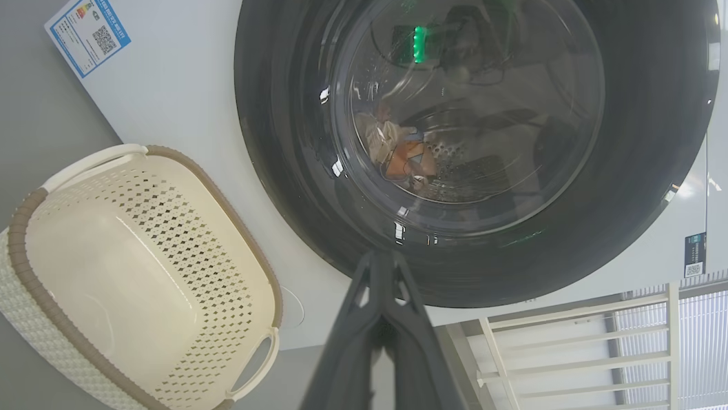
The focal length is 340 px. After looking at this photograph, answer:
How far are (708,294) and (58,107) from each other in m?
1.932

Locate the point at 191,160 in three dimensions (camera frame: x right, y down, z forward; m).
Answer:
(-0.214, -0.055, 0.438)

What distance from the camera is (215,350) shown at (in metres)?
0.473

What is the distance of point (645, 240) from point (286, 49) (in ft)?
1.520

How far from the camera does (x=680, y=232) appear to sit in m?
0.356

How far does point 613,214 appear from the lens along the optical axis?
34.1 cm

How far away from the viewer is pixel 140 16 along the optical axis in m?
0.400

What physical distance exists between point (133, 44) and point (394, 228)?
1.251ft

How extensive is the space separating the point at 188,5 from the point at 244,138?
0.151m

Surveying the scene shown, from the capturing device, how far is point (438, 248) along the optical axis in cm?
42.3

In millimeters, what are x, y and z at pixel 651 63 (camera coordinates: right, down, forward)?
(261, -130, 281)

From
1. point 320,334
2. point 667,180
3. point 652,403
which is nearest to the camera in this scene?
point 667,180

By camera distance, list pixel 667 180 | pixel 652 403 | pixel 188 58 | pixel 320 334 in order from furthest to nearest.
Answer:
pixel 652 403 → pixel 320 334 → pixel 188 58 → pixel 667 180

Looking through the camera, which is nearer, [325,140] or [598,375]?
[325,140]

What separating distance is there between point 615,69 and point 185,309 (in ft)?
2.043

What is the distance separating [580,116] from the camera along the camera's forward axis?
0.334 meters

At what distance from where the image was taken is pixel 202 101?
0.428 m

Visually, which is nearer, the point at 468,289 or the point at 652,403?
the point at 468,289

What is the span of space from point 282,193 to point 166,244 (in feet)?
0.708

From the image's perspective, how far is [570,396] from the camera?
150.7 centimetres

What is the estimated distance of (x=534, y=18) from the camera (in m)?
0.316

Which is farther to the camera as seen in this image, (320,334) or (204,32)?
(320,334)

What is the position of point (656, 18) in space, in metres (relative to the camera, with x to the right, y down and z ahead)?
(0.249, -0.161, 0.263)
